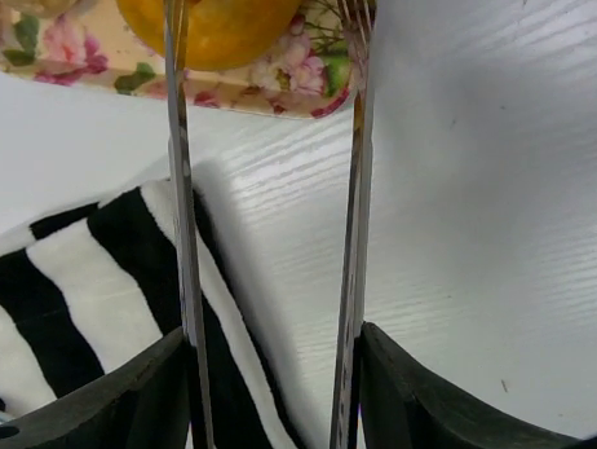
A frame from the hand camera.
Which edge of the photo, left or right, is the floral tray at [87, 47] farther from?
right
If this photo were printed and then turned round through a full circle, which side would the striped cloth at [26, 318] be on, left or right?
left
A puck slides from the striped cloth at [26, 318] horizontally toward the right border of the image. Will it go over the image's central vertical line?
yes
